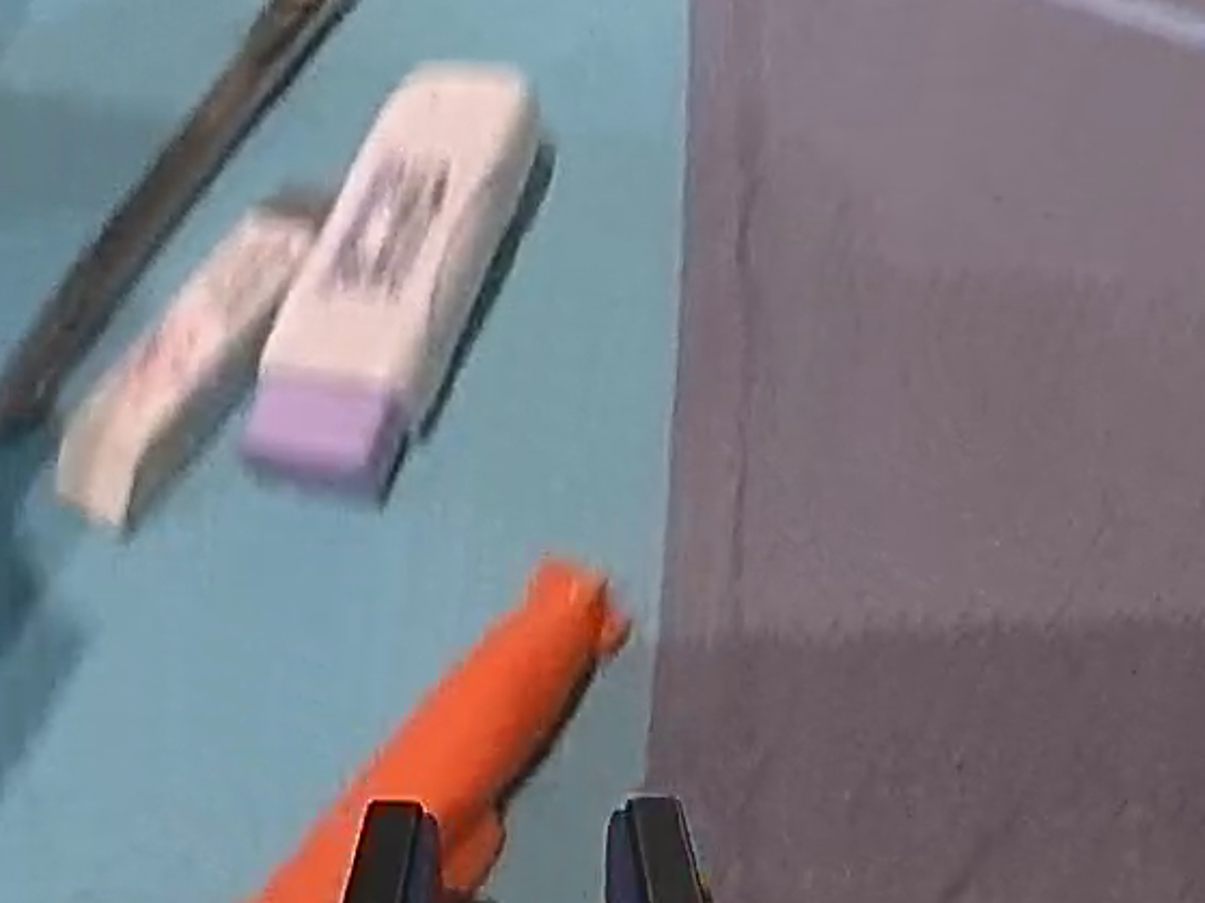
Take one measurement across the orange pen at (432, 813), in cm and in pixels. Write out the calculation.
Real span ≈ 1.8 cm
Edge pixels: (372, 761), (491, 864)
Apparent span = √((491 − 372)² + (864 − 761)²) = 157 px
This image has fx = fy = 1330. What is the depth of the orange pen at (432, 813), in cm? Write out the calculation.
Distance from the camera = focal length × real span ÷ apparent span = 1330 × 1.8 ÷ 157 = 15.2 cm
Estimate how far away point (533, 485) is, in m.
0.181
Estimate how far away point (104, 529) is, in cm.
18.6
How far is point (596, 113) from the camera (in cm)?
23.0
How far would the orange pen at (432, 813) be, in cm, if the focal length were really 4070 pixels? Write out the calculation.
Distance from the camera = focal length × real span ÷ apparent span = 4070 × 1.8 ÷ 157 = 46.7 cm
